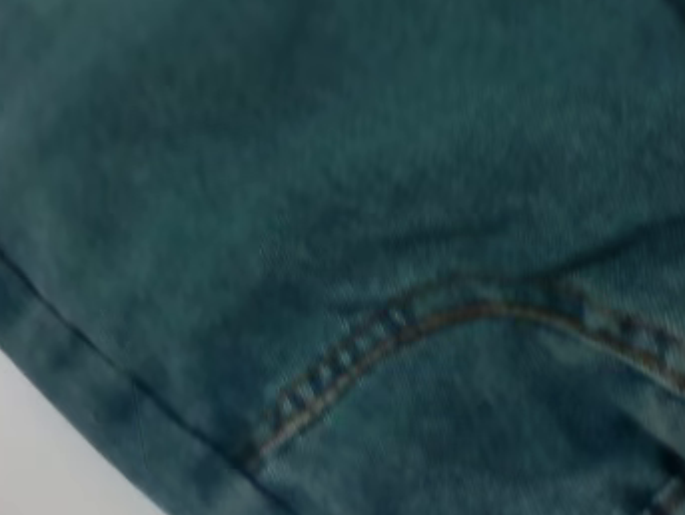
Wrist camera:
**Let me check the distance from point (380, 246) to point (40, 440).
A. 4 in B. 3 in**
A.

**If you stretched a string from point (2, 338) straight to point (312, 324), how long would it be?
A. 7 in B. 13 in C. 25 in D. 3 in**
D.

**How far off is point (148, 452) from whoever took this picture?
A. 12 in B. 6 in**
A.

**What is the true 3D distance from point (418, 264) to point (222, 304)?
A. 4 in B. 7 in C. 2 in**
C.

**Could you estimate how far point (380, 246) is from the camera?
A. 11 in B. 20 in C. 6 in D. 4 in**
A.

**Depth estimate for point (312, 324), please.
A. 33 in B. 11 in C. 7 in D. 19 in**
B.

